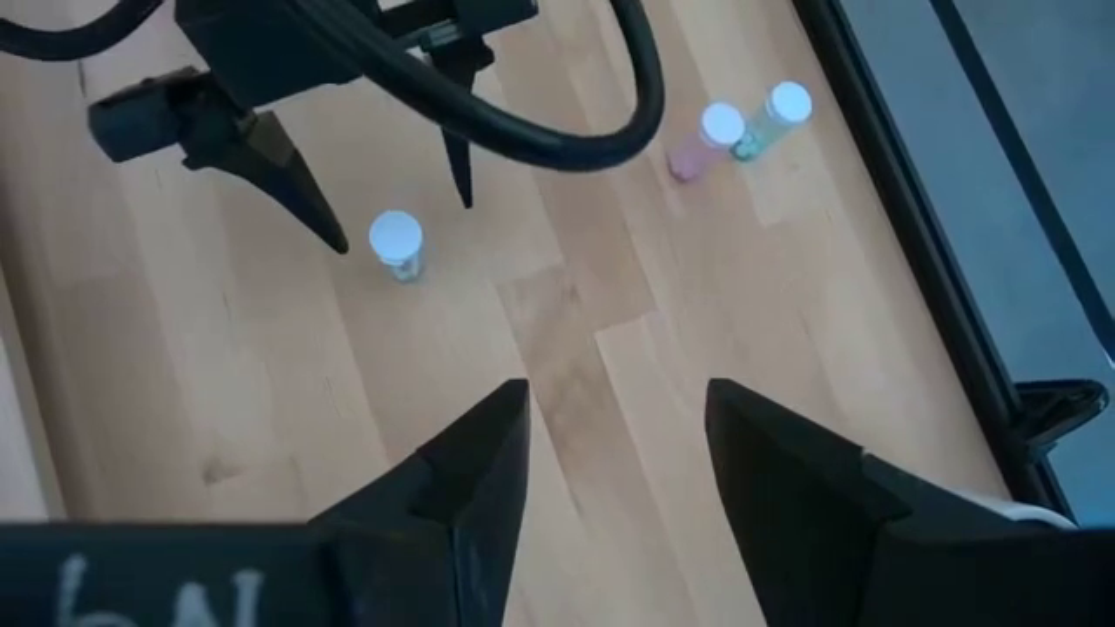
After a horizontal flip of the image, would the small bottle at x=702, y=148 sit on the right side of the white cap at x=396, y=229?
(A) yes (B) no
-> (B)
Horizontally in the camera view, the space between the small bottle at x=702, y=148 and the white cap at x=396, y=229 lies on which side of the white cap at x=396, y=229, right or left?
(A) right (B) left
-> (A)
